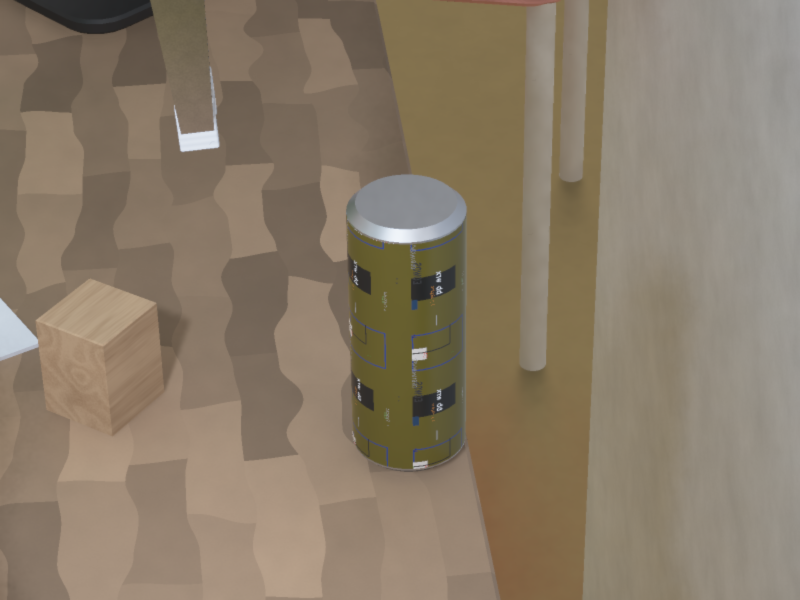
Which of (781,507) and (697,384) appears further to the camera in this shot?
(697,384)

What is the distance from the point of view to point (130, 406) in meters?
1.118

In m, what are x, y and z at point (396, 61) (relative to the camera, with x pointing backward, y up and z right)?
(-3.031, 0.308, -0.005)

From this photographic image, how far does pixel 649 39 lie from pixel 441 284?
674 millimetres

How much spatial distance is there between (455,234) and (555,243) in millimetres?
1664

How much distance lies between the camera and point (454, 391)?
3.509 feet

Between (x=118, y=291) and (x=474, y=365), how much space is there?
138.9 centimetres

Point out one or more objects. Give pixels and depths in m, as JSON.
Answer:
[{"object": "can", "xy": [407, 321], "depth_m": 1.035}]

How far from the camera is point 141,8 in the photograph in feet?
4.754

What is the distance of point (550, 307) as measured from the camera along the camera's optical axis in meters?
2.574

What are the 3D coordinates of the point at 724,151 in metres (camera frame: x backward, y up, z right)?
(-1.446, 0.091, 0.200)

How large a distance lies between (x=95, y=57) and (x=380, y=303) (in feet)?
1.469

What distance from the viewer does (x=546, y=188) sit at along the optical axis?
235.3 centimetres

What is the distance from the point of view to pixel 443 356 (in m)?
1.052

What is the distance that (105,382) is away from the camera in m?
1.094

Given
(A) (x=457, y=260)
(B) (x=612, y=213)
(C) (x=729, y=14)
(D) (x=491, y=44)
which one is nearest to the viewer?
(A) (x=457, y=260)

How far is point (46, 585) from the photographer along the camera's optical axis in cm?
102.7

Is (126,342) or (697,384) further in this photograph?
(697,384)
